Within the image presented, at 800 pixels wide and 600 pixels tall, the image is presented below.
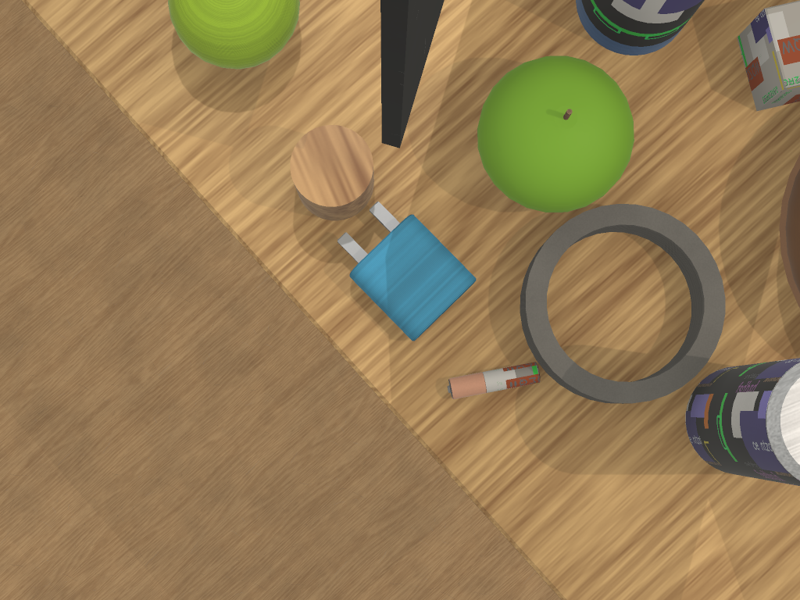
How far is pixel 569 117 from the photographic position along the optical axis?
53.8cm

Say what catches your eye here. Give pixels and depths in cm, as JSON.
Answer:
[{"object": "battery", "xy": [494, 380], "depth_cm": 58.5}]

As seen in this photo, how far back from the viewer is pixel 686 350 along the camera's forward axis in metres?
0.58

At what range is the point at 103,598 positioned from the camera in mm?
1415

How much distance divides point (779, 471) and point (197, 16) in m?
0.33

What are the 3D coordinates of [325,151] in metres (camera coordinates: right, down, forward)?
(-0.035, -0.070, 0.563)

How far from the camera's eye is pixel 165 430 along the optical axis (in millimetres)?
1434

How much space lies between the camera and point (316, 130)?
0.56 metres

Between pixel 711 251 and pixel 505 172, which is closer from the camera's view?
pixel 505 172

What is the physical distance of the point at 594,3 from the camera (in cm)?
57.8

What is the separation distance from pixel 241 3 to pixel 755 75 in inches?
10.08

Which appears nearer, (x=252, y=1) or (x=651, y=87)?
(x=252, y=1)

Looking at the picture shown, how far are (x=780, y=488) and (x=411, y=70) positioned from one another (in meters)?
0.30

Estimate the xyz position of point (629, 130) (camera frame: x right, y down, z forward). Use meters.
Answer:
(0.106, -0.078, 0.554)

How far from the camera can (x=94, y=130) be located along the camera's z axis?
146.7 cm

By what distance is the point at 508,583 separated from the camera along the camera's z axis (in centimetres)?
142.3

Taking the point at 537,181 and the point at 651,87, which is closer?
the point at 537,181

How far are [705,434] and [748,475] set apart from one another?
2.7 centimetres
